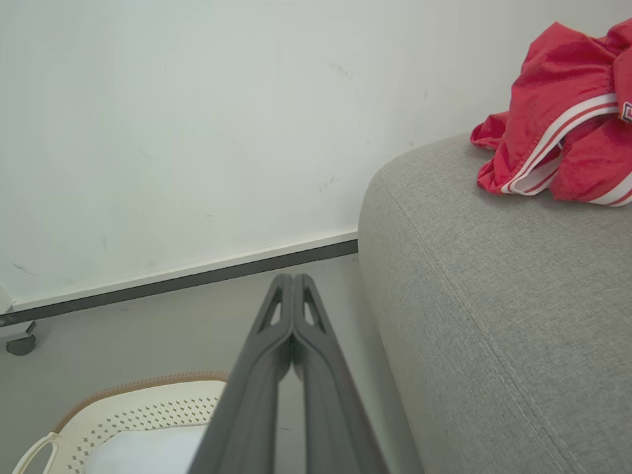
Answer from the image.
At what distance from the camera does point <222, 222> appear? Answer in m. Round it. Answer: ~0.78 m
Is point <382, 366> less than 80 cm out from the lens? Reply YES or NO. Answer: YES
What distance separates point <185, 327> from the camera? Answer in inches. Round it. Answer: ~30 in
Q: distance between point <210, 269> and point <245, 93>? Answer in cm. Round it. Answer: ~44 cm
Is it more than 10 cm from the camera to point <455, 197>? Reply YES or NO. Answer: YES
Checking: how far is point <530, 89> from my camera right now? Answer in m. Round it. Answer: ~0.28 m
